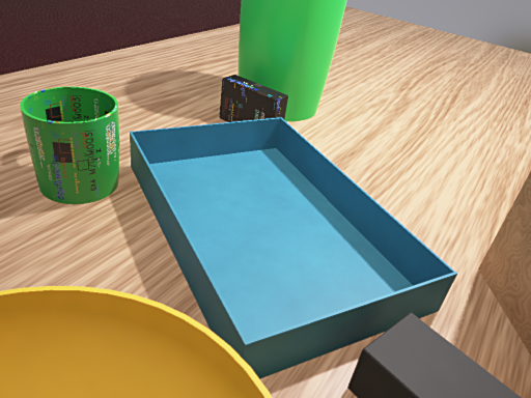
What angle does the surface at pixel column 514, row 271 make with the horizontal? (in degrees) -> 90°
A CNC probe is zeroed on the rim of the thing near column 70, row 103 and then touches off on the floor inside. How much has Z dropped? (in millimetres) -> 74 mm
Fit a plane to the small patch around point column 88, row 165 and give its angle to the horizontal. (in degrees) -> 87°
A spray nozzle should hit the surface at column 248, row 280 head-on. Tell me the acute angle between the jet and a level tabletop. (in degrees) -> 90°
